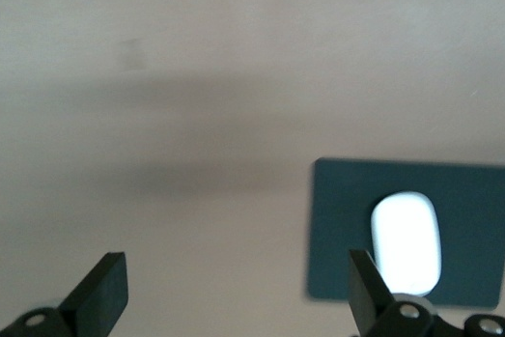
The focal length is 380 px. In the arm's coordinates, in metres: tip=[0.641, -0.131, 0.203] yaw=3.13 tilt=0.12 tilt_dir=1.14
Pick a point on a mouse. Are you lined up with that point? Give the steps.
Mouse: pixel (406, 242)
Spot straight below the gripper: (262, 137)
Offset right in the image ≈ 0.141 m
Offset up in the image ≈ -0.103 m
Image right, in the arm's axes = (cos(yaw), sin(yaw)) = (cos(3.13), sin(3.13)) = (-1.000, 0.012)
Image up, in the arm's axes = (-sin(yaw), cos(yaw)) = (-0.012, -1.000)
Move = offset right · image right + offset up · image up = 0.141 · (-1.000, 0.012) + (-0.103) · (-0.012, -1.000) = (-0.140, 0.105) m
Goal = tip + move = (0.641, -0.131) + (-0.140, 0.105) = (0.501, -0.026) m
Length of the move = √((-0.140)² + 0.105²) = 0.175 m
Lined up (within 0.02 m)? 0.175 ≥ 0.02, so no
